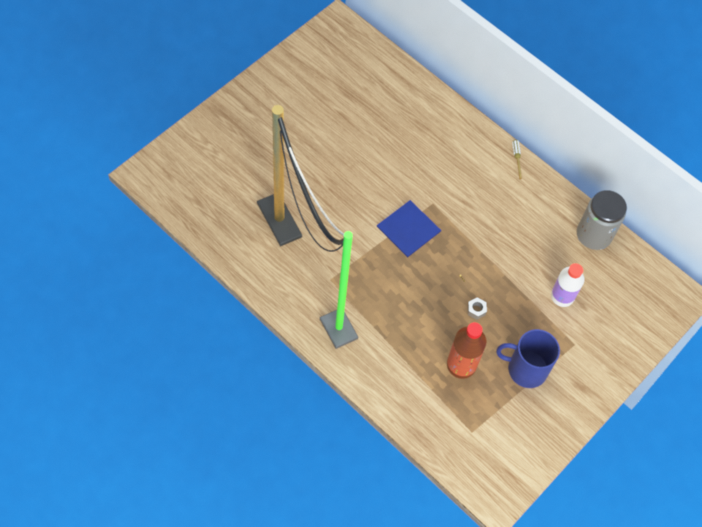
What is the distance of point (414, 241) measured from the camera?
2.460m

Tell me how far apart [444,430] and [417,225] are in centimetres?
48.5

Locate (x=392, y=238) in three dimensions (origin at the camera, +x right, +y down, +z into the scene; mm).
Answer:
(94, -57, 2462)

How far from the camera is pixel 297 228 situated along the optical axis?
245.1 cm

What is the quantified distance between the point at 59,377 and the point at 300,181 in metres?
1.327

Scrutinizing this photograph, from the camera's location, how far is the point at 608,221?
7.765ft

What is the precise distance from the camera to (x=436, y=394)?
2.301m

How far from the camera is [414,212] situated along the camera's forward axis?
8.188 ft

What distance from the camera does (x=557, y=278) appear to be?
2374 mm

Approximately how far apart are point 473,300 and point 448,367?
16.6 cm

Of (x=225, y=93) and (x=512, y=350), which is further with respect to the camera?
(x=225, y=93)

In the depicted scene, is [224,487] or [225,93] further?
[224,487]

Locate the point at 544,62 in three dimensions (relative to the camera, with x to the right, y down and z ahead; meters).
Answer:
(0.666, -0.692, 3.741)

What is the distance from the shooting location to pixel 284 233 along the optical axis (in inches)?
96.19

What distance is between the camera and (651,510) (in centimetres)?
303.8

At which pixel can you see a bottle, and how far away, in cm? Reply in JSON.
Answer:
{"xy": [567, 285], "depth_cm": 233.1}

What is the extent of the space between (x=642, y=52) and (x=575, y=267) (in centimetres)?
173.3

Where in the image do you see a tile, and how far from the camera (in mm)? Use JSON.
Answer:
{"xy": [409, 228], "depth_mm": 2475}
